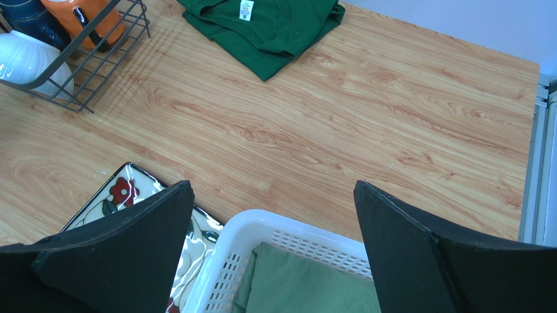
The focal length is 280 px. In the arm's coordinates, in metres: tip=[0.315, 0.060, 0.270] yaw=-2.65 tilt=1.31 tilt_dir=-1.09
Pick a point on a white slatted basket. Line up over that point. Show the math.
White slatted basket: at (256, 226)
Going straight down, the gripper lands at: (270, 237)
Offset right in the image ≈ -0.016 m
Offset up in the image ≈ 0.008 m
Image right, in the arm's axes = (cos(yaw), sin(yaw)) = (cos(-2.65), sin(-2.65)) = (-0.882, -0.472)
Image up, in the arm's axes = (-sin(yaw), cos(yaw)) = (0.472, -0.882)
Move = offset right × image right + offset up × image up = -0.016 × (-0.882, -0.472) + 0.008 × (0.472, -0.882) = (0.018, 0.000) m
Goal = tip + move = (0.315, 0.060) + (0.018, 0.000) = (0.333, 0.060) m
Length of the move = √(0.018² + 0.000²) = 0.018 m
Lined up already (within 0.02 m)? 0.018 < 0.02, so yes
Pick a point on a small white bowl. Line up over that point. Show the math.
Small white bowl: at (28, 54)
Going straight down, the gripper lands at: (270, 237)
Offset right in the image ≈ -0.322 m
Offset up in the image ≈ 0.227 m
Image right, in the arm's axes = (cos(yaw), sin(yaw)) = (cos(-2.65), sin(-2.65)) = (-0.882, -0.472)
Image up, in the arm's axes = (-sin(yaw), cos(yaw)) = (0.472, -0.882)
Move = offset right × image right + offset up × image up = -0.322 × (-0.882, -0.472) + 0.227 × (0.472, -0.882) = (0.391, -0.048) m
Goal = tip + move = (0.315, 0.060) + (0.391, -0.048) = (0.706, 0.012) m
Length of the move = √(0.391² + (-0.048)²) = 0.394 m
Lined up already (within 0.02 m)? 0.394 ≥ 0.02, so no
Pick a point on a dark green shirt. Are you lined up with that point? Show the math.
Dark green shirt: at (267, 40)
Going straight down, the gripper lands at: (270, 237)
Offset right in the image ≈ -0.007 m
Offset up in the image ≈ 0.343 m
Image right, in the arm's axes = (cos(yaw), sin(yaw)) = (cos(-2.65), sin(-2.65)) = (-0.882, -0.472)
Image up, in the arm's axes = (-sin(yaw), cos(yaw)) = (0.472, -0.882)
Move = offset right × image right + offset up × image up = -0.007 × (-0.882, -0.472) + 0.343 × (0.472, -0.882) = (0.168, -0.299) m
Goal = tip + move = (0.315, 0.060) + (0.168, -0.299) = (0.483, -0.239) m
Length of the move = √(0.168² + (-0.299)²) = 0.343 m
Lined up (within 0.02 m)? 0.343 ≥ 0.02, so no
